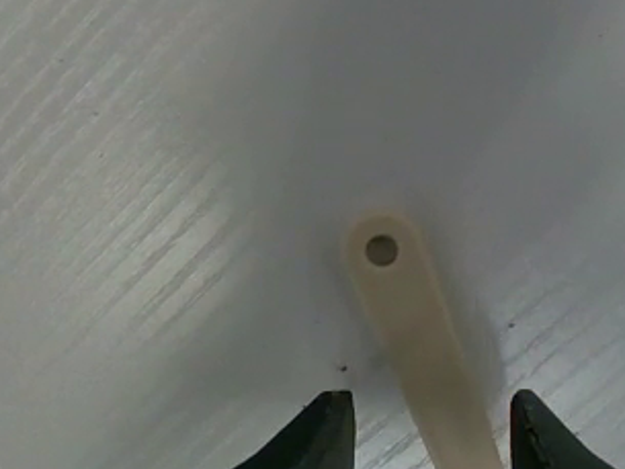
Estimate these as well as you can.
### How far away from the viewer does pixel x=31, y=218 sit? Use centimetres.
about 15 centimetres

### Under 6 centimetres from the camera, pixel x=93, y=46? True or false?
false

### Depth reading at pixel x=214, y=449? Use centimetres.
about 16 centimetres

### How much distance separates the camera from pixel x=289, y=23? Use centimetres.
about 14 centimetres

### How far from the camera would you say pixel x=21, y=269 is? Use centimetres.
about 15 centimetres

